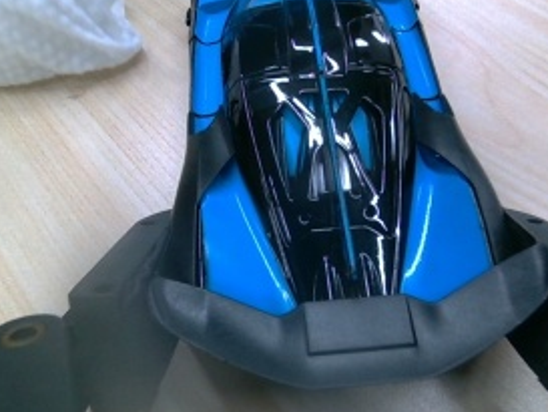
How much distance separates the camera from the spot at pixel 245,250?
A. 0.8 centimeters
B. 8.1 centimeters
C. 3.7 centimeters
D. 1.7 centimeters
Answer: B
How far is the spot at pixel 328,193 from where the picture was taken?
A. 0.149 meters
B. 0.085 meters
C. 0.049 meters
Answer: B
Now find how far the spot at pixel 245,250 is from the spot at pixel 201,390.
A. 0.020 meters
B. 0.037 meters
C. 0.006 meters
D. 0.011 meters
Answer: B
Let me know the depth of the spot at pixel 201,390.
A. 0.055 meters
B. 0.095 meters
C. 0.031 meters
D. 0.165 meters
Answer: B
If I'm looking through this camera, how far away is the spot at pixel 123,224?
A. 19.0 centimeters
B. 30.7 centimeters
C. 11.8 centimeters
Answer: C
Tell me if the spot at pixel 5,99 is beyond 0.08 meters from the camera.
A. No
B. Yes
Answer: B
